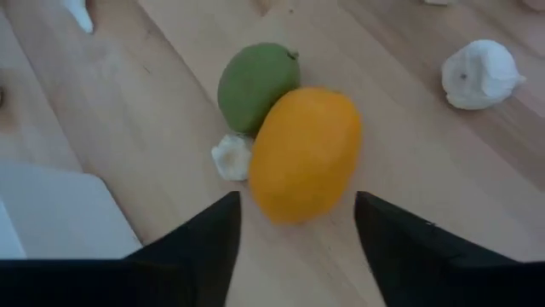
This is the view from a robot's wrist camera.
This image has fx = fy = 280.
### Estimate the camera's range to the spot at pixel (488, 60). Use m. Answer in JSON.
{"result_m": 0.136}

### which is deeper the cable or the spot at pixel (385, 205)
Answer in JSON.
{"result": null}

### Give the pixel coordinates of a small garlic bulb. Answer in JSON.
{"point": [231, 158]}

### Point to the orange fruit, then give the depth in m. Answer in JSON.
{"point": [304, 153], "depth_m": 0.135}

### I'd like to know the distance between the spot at pixel (530, 194) and the green fruit seen at (256, 82). Use m. Answer in JSON.
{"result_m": 0.160}

